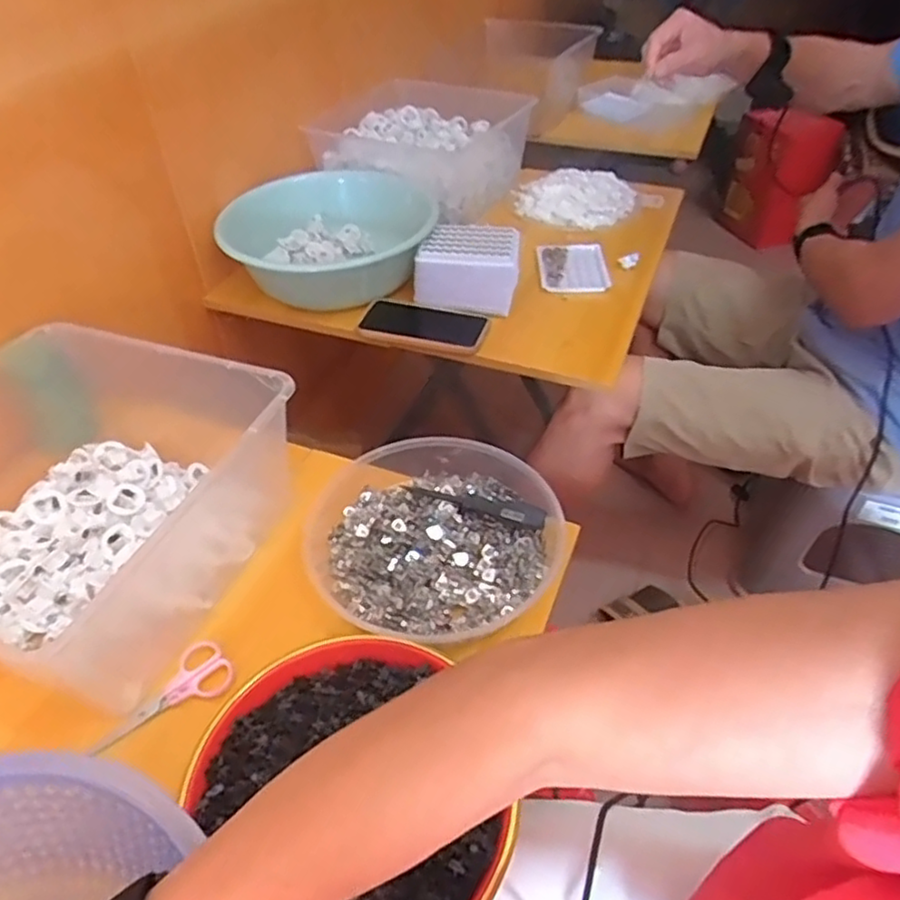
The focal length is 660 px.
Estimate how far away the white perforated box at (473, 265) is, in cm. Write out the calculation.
Opposite edges: (413, 270), (519, 270)
True size: about 14.7 cm
Apparent size = 519 - 413 = 106 px
Distance from the camera = focal length * true size / apparent size = 660 * 14.7 / 106 = 91.5 cm
